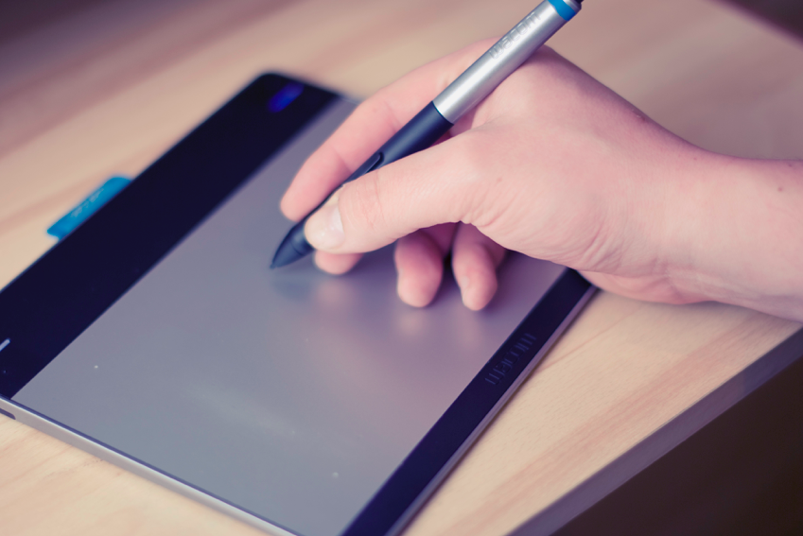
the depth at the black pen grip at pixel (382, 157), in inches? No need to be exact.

approx. 12 inches

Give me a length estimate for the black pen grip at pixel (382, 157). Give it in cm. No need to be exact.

approx. 7 centimeters

